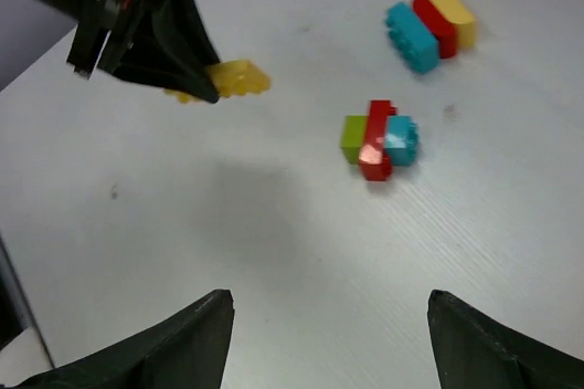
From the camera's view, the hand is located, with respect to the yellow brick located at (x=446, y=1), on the left.
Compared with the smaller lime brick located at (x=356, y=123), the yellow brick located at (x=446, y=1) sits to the right in the photo.
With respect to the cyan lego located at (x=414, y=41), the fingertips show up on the left side of the frame.
